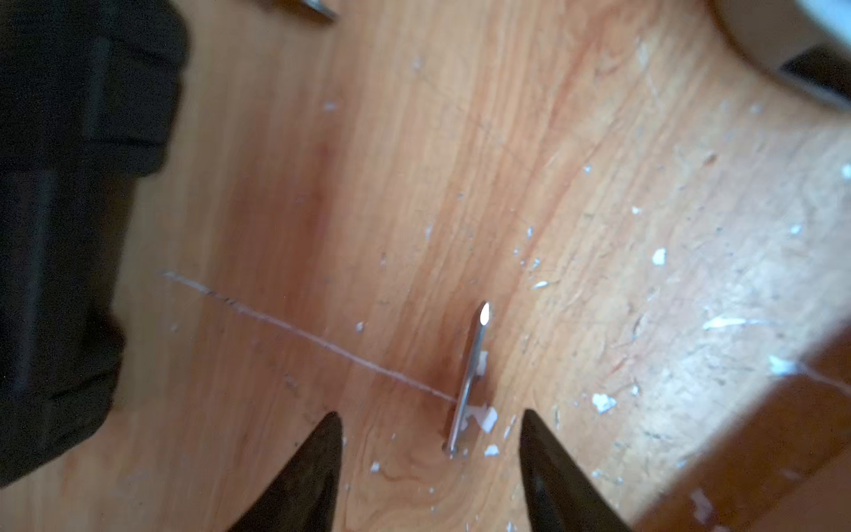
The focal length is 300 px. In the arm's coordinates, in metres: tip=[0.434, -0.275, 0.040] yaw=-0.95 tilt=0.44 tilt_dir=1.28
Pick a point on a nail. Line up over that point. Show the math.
Nail: at (470, 378)
Going straight down, the gripper lands at: (448, 382)
Error right in the picture: about 0.009 m
Error up in the picture: about 0.002 m
Picture right, in the arm's axes = (cos(yaw), sin(yaw)) = (cos(-0.95), sin(-0.95)) = (0.582, -0.813)
Picture up, in the arm's axes = (-sin(yaw), cos(yaw)) = (0.813, 0.582)
Move = error right * picture right + error up * picture up = 0.009 * (0.582, -0.813) + 0.002 * (0.813, 0.582) = (0.007, -0.006) m
Target = tip + move = (0.434, -0.275) + (0.007, -0.006) = (0.441, -0.281) m
Distance to move = sqrt(0.007^2 + (-0.006)^2) = 0.009 m
Lined up already (within 0.02 m)? 0.009 < 0.02, so yes
